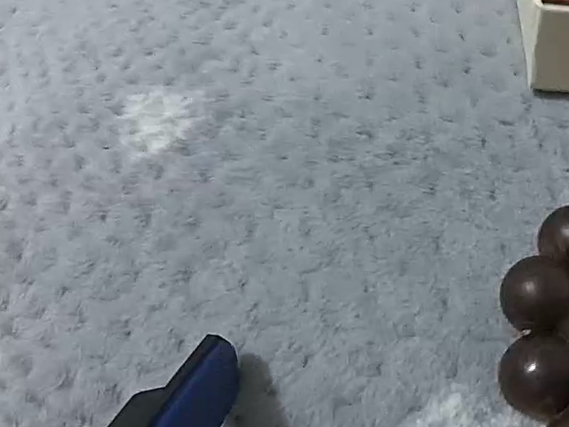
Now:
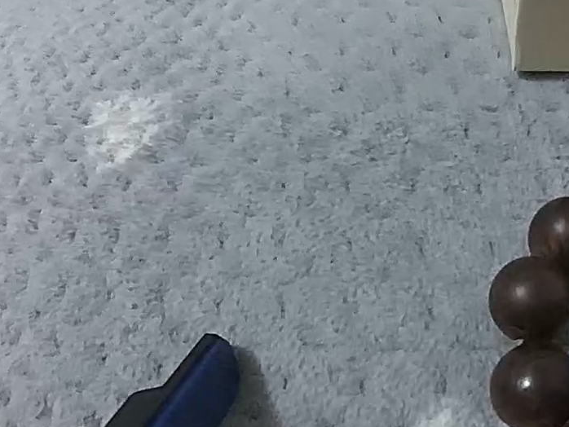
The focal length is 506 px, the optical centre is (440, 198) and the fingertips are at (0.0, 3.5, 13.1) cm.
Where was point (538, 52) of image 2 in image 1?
[553, 72]
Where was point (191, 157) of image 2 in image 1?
[222, 152]
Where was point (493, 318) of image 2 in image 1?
[503, 311]
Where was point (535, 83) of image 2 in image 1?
[548, 101]
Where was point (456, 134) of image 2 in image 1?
[474, 144]
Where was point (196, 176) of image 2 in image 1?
[227, 169]
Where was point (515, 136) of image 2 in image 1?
[528, 148]
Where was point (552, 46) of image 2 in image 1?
[566, 67]
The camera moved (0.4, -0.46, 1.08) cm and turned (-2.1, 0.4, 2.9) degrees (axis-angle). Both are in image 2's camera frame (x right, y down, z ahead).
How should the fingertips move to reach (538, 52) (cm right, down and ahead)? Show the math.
In image 1: (553, 72)
Lens distortion: small
With the camera's turn undone = (553, 72) rotated by (2.1, -0.4, -2.9) degrees = (543, 47)
Disparity in x = 543 - 538 = 5 px, too small to triangulate
Estimated depth ≈ 15.1 cm
Right of the camera ≈ 3.0 cm
Down from the camera ≈ -4.6 cm
Offset = (right, down, depth) - fingertips = (3.0, -4.6, 15.1) - (0.0, 3.5, 13.1) = (3.0, -8.1, 2.0) cm
Between the fingers? no
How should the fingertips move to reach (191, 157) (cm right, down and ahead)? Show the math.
In image 1: (222, 152)
Lens distortion: too large to triangulate
Estimated depth ≈ 14.2 cm
Right of the camera ≈ -7.7 cm
Down from the camera ≈ -1.3 cm
Offset = (right, down, depth) - fingertips = (-7.7, -1.3, 14.2) - (0.0, 3.5, 13.1) = (-7.7, -4.8, 1.1) cm
Between the fingers? no
